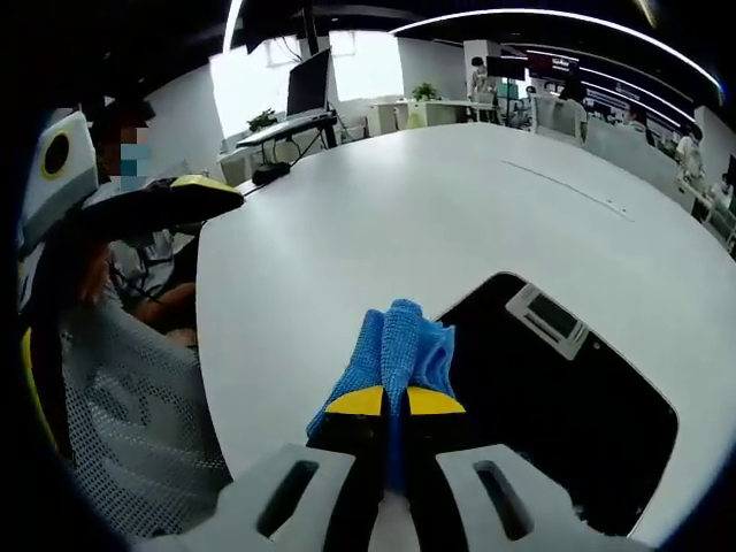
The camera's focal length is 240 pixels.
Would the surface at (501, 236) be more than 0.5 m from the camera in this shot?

no

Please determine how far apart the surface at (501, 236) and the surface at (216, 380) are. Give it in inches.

11.5 in

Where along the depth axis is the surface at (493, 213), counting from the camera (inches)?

10.4 in

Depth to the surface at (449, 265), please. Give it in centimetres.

20.5 cm

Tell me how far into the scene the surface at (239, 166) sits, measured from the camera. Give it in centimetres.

178.6 cm

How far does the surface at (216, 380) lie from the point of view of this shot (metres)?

0.143 m

